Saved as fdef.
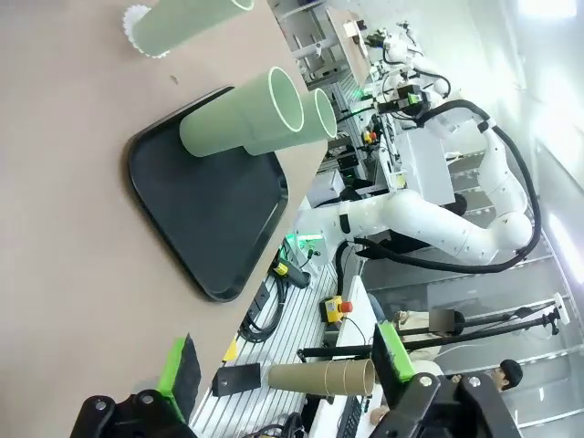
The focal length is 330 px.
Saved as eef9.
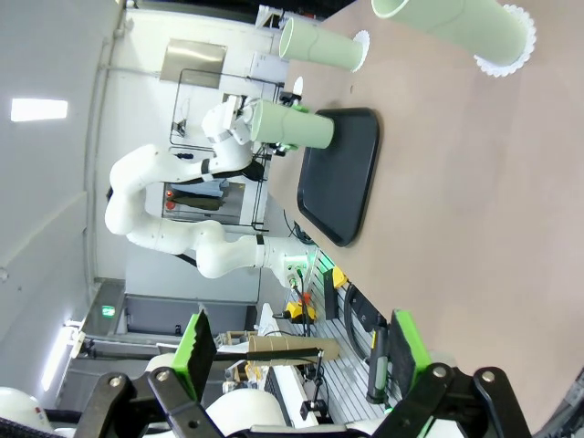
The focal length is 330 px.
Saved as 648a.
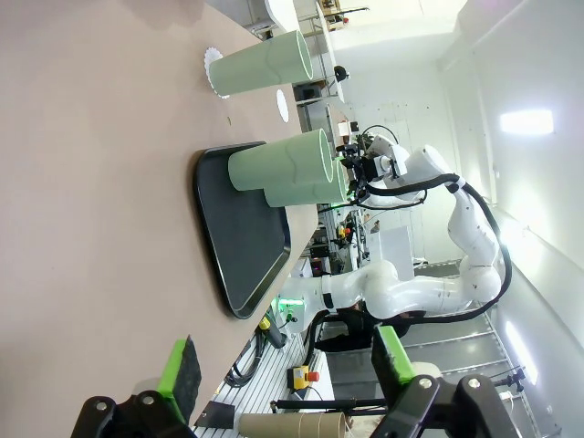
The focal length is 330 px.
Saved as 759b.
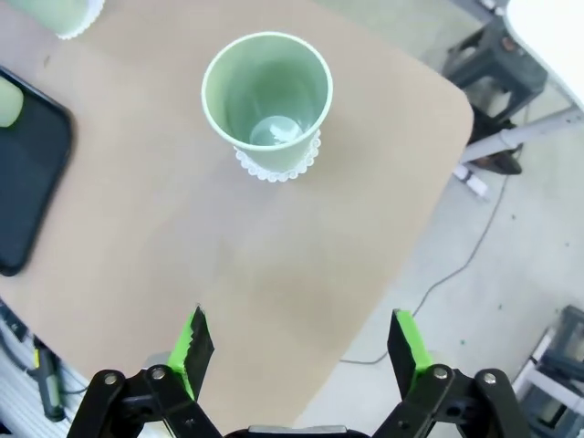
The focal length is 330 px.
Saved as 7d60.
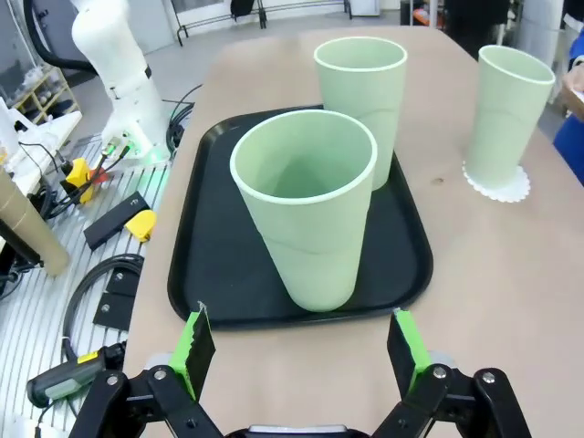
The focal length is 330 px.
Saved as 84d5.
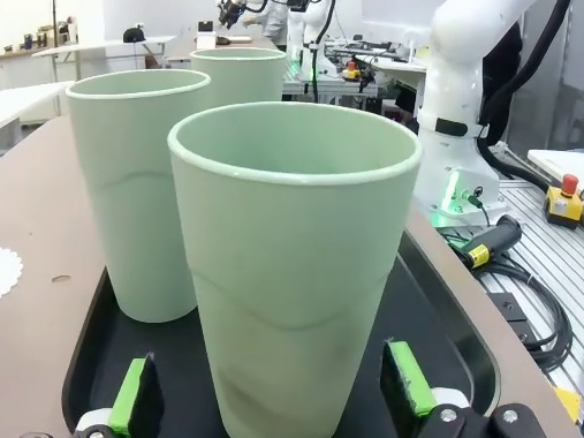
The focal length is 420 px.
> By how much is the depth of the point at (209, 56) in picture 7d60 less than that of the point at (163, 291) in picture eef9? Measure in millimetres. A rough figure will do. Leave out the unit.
1682
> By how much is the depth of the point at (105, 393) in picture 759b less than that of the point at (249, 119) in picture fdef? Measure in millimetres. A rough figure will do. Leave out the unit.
298
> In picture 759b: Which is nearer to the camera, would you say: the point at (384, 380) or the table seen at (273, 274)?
table seen at (273, 274)
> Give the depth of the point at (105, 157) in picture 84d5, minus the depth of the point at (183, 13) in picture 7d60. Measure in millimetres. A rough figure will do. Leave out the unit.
-3028
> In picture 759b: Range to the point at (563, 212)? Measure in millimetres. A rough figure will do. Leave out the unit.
1331
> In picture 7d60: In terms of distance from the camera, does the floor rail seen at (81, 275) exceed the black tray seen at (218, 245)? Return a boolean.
True
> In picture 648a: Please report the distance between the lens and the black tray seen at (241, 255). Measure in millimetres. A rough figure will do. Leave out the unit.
539
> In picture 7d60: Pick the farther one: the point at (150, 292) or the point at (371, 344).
point at (150, 292)
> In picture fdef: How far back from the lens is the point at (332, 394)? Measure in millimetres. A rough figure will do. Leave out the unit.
674
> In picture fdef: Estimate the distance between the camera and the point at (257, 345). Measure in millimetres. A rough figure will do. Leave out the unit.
749
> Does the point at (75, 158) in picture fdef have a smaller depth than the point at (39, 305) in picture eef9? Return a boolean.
True
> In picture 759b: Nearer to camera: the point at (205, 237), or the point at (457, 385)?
point at (457, 385)
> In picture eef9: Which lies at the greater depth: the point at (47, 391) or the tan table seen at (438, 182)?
point at (47, 391)
